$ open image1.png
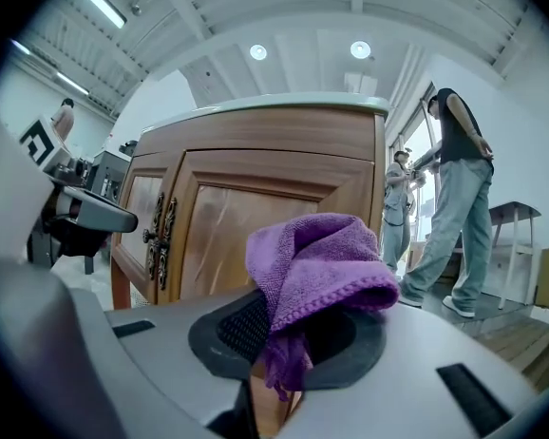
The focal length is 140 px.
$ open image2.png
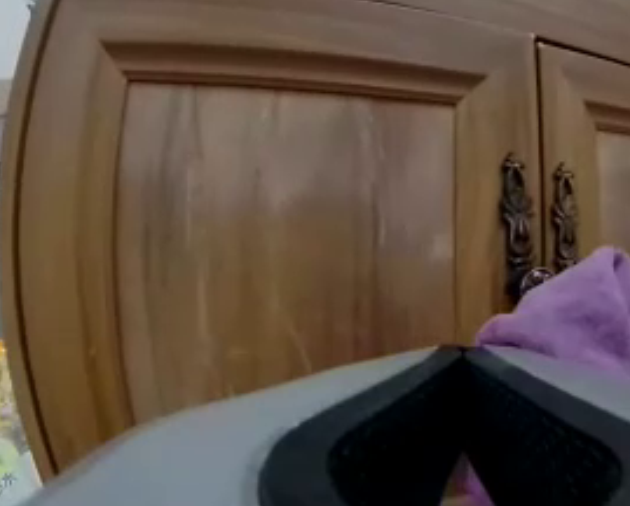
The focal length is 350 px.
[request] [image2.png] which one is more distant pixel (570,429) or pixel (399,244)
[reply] pixel (399,244)
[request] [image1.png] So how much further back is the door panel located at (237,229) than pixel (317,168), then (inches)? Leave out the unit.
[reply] 1.0
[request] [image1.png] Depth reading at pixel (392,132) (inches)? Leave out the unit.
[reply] 142.2
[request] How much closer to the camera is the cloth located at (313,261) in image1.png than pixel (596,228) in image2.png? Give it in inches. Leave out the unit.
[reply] 3.5
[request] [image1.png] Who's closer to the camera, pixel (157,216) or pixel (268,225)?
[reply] pixel (268,225)
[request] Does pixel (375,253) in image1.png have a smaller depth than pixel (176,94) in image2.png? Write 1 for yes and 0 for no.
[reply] 1
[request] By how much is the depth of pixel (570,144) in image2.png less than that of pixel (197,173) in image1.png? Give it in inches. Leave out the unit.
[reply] 1.0
